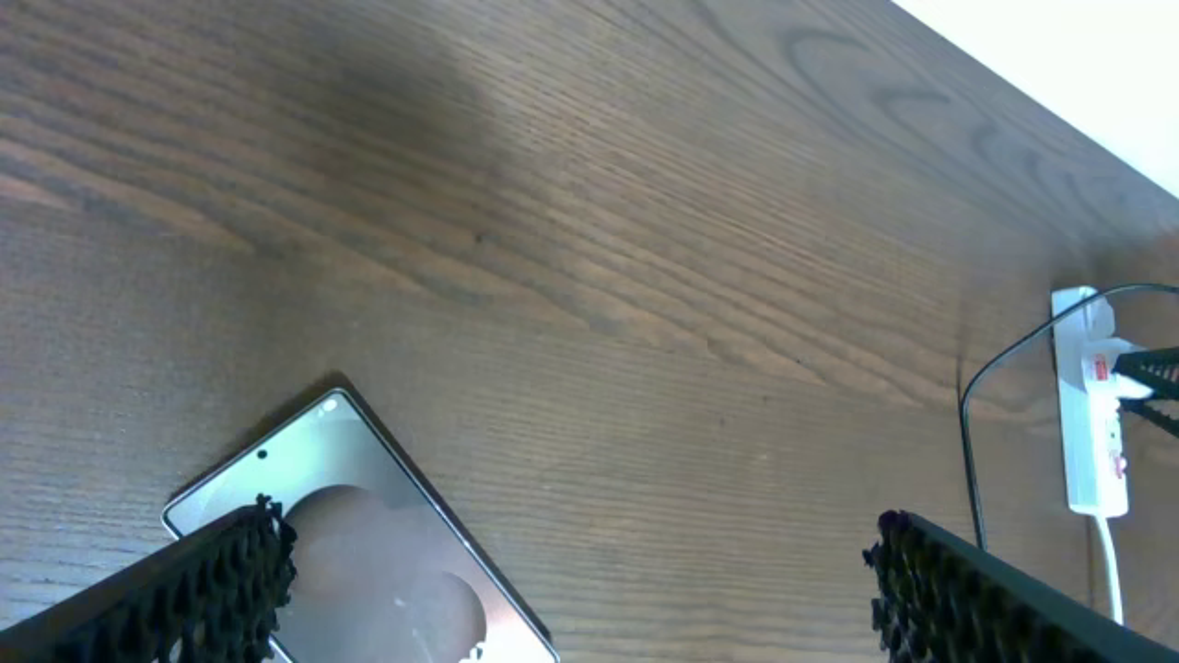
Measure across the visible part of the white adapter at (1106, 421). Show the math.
Real size ≈ 19.5 cm
Endpoints: (1096, 301), (1115, 515)
Size in the image = √((1115 - 1096)² + (515 - 301)²) = 215 px
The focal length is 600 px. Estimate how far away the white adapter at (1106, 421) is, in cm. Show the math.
Depth = focal length × real size / size in the image = 600 × 19.5 / 215 = 54.4 cm
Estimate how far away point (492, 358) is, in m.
0.294
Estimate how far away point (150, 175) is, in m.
0.235
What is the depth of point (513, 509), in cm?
28.7
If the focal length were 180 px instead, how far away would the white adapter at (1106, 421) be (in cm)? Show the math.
Depth = focal length × real size / size in the image = 180 × 19.5 / 215 = 16.3 cm
